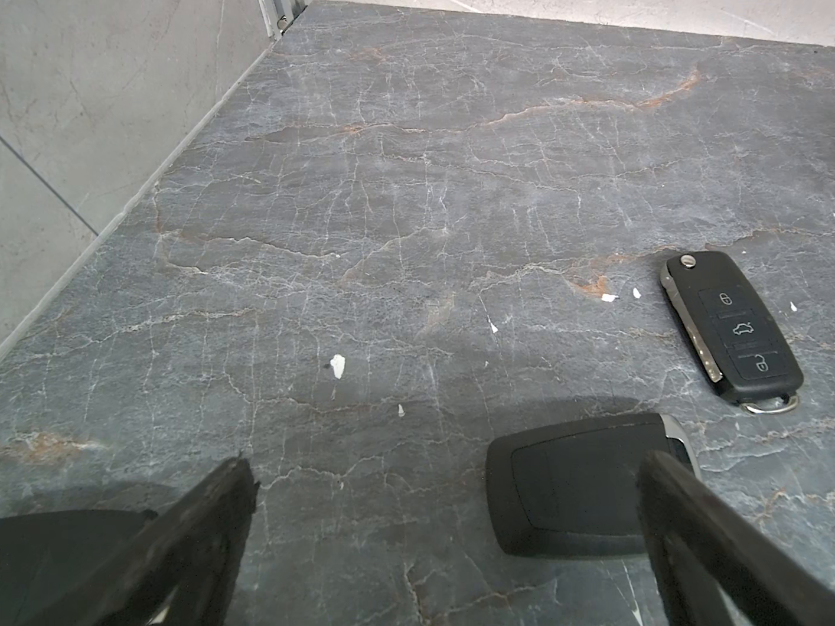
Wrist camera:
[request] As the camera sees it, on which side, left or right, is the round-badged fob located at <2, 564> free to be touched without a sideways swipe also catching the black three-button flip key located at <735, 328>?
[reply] left
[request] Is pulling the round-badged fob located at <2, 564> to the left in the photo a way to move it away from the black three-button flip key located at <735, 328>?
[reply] yes
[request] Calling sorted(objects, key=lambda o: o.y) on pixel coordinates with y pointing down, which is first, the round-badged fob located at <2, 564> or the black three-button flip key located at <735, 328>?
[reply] the black three-button flip key
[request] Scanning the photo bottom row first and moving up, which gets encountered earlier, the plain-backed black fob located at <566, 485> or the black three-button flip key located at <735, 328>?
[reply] the plain-backed black fob
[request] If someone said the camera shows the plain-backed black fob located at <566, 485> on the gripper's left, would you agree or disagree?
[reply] disagree
